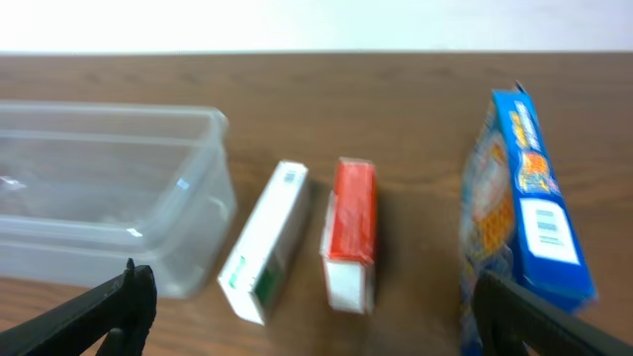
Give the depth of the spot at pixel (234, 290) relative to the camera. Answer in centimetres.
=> 20.3 cm.
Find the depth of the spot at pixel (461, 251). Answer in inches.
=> 10.3 in.
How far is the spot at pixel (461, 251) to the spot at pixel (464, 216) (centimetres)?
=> 3.3 cm.
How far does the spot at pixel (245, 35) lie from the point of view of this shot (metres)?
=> 0.595 m.
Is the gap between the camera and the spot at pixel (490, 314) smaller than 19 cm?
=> Yes.
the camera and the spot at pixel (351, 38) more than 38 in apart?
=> No.
